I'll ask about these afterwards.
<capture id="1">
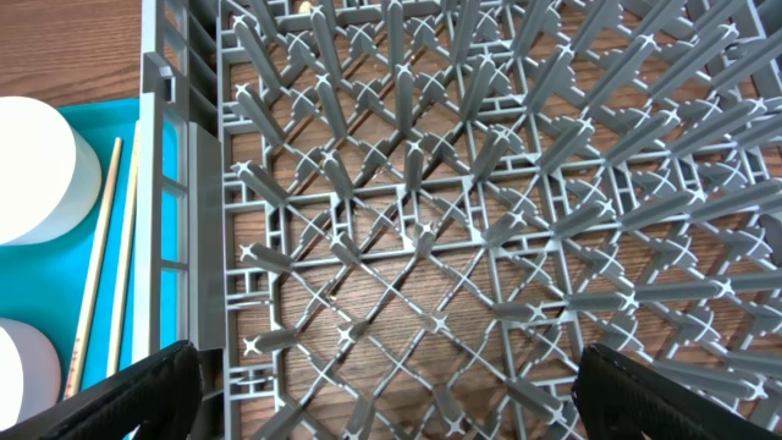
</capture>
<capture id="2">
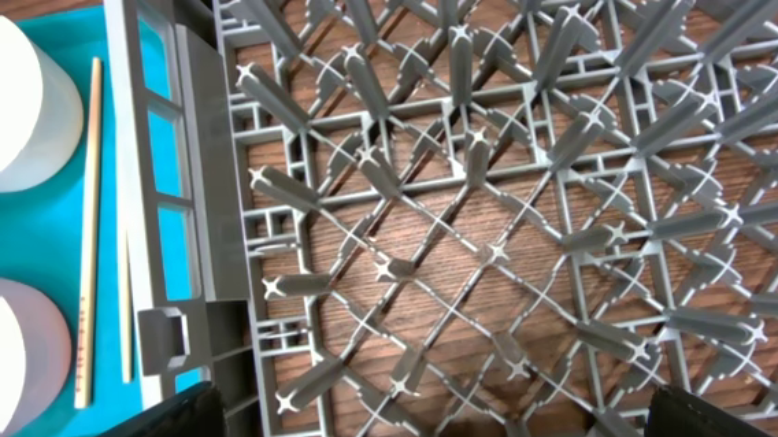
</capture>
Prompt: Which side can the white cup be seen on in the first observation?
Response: Left

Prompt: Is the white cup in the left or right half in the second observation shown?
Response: Left

